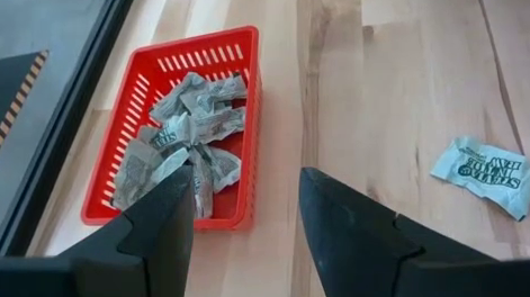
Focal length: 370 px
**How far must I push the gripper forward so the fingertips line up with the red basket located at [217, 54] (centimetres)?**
approximately 19.8 cm

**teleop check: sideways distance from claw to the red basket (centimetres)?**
left 0.8 cm

